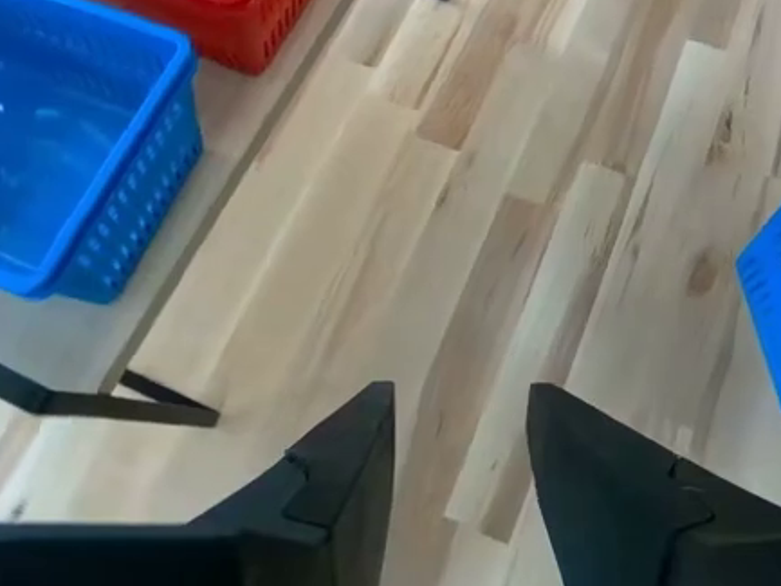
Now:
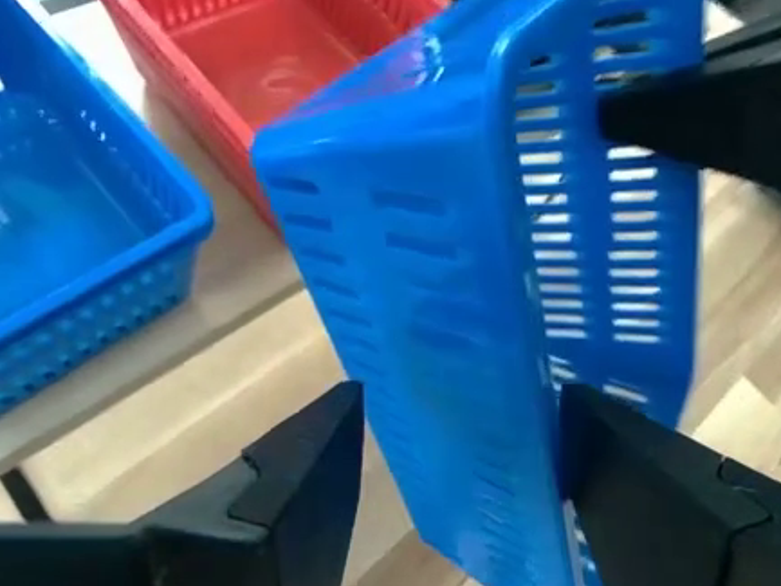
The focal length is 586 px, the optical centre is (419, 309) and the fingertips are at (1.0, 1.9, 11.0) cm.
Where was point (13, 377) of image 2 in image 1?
[118, 245]
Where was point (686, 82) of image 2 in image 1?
out of view
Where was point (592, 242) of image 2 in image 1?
out of view
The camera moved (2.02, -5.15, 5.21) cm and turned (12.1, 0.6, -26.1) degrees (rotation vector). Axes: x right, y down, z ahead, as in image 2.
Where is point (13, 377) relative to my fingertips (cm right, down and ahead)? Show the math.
Same point in image 1: (118, 245)
Lens distortion: small
Corrected for the turn = (118, 245) rotated by (-12.1, -0.6, 26.1) degrees = (148, 240)
Shift in y = 240 - 377 = -137 px
Pixels from centre = 240 - 309 = -69 px
Depth = (focal length * move down - pixels from centre * move ahead) / shift = (586 * (-5.15) - (-69) * 5.21) / (-137) = (-3017.9 - (-359.49)) / (-137) = -2658.41 / (-137) = 19.4 cm
Right of the camera: about -13.6 cm
Down from the camera: about 2.3 cm
From the fingertips = (right, down, depth) - fingertips = (-13.6, 2.3, 19.4) - (1.0, 1.9, 11.0) = (-14.6, 0.4, 8.4) cm
Between the fingers? no
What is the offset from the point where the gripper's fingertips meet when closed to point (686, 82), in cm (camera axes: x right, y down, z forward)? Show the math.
Same point in image 1: out of view, so can't triangulate
Depth: about 12.7 cm
Right of the camera = (x - centre x) * depth / focal length = (686 - 419) * 12.7 / 586 = 5.8 cm
Down from the camera = (y - centre y) * depth / focal length = (82 - 309) * 12.7 / 586 = -4.9 cm
From the fingertips = (right, down, depth) - fingertips = (5.8, -4.9, 12.7) - (1.0, 1.9, 11.0) = (4.8, -6.8, 1.7) cm
Between the fingers? no
